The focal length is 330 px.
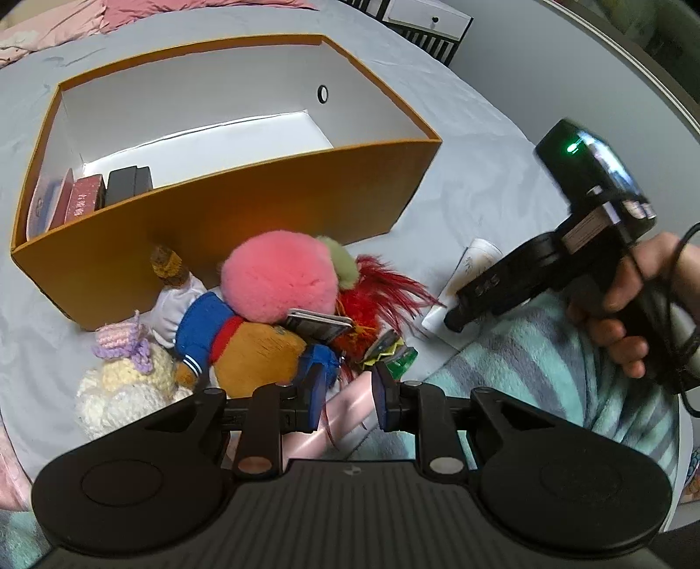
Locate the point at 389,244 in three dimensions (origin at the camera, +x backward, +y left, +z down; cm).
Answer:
(-30.0, -3.5, -4.4)

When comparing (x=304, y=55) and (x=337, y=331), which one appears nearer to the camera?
(x=337, y=331)

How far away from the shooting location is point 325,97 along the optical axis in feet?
1.049

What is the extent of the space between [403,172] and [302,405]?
18.8 centimetres

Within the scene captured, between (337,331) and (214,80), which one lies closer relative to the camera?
(337,331)

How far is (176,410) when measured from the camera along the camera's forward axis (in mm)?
78

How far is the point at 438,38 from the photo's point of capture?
3.433 feet

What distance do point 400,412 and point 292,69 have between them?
1.162 ft

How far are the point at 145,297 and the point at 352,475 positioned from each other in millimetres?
197

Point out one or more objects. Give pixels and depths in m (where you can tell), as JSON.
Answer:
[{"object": "dark case", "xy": [129, 186], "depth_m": 0.178}, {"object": "orange box", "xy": [263, 210], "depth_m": 0.190}, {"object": "tube", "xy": [477, 258]}]

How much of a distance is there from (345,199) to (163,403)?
0.570 ft

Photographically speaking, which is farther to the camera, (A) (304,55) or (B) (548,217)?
(B) (548,217)

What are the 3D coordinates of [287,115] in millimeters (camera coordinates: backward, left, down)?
(-353, 77, -215)

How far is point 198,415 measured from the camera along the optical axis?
0.252 feet

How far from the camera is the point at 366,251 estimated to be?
11.39 inches

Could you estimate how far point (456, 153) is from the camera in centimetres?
42.6

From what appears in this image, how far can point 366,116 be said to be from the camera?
27.8 centimetres

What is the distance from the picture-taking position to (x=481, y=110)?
569 mm
